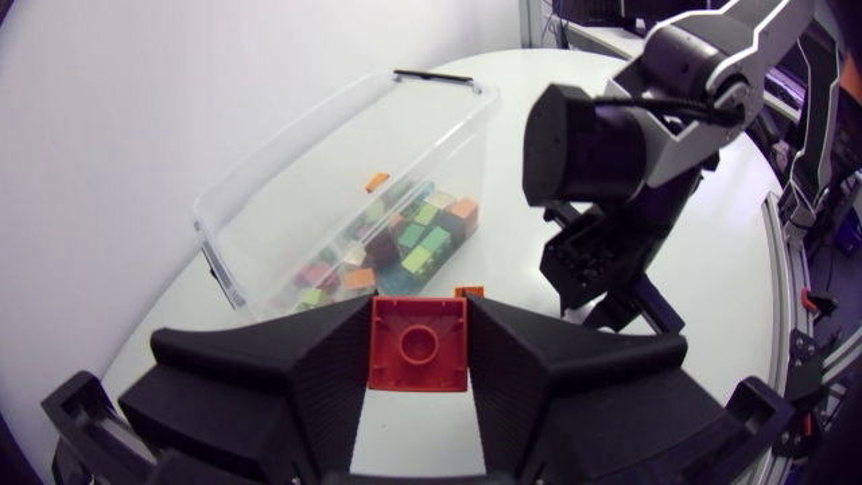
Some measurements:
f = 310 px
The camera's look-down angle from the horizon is 51°.
